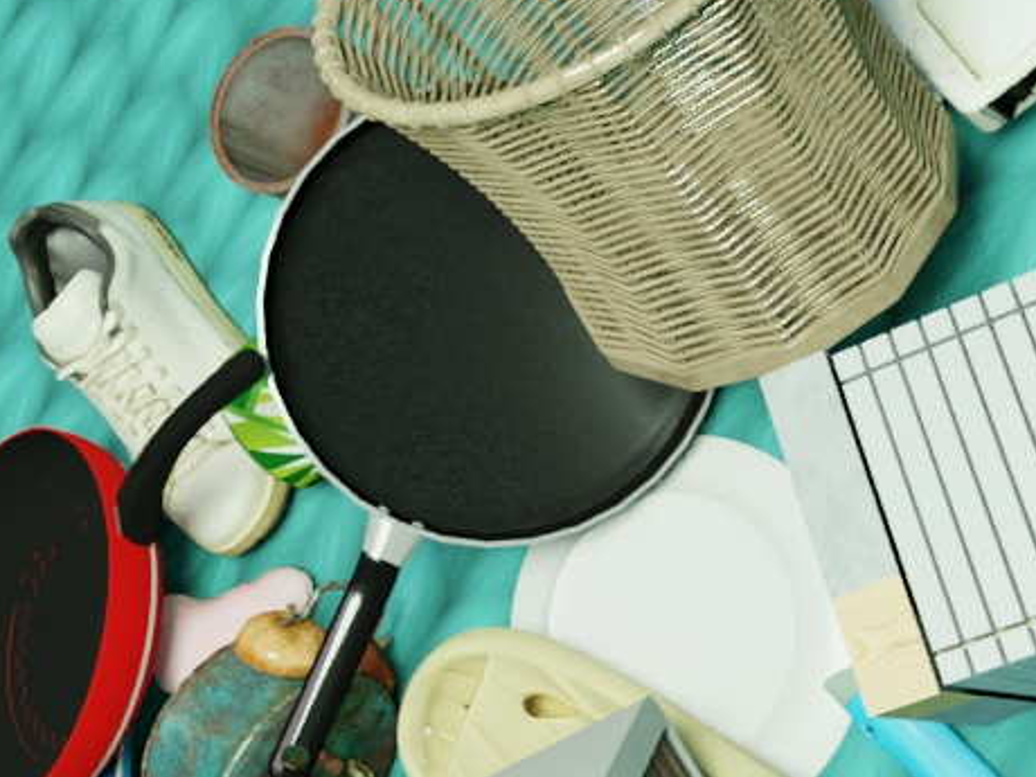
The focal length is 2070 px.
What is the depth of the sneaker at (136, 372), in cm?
114.4
